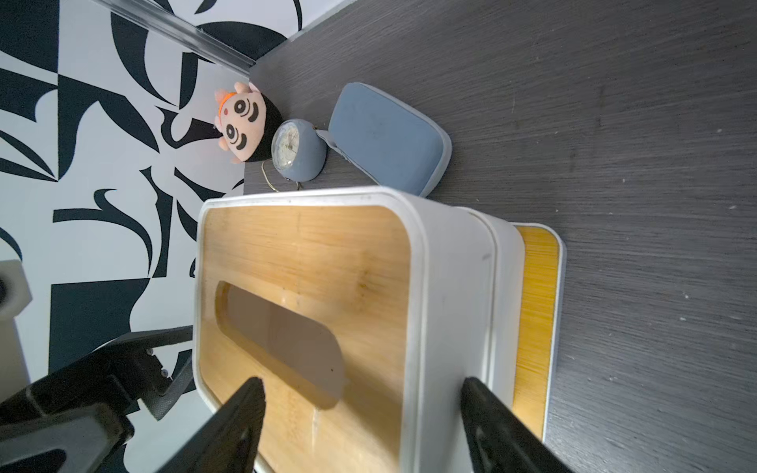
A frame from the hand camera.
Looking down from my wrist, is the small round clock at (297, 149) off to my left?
yes
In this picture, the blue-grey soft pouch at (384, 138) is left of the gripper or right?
right
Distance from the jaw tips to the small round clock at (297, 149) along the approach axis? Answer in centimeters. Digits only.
33.6
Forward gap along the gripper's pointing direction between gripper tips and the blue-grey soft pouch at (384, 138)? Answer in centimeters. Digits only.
25.1
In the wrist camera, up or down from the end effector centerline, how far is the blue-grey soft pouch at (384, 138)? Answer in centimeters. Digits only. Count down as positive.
-4.9
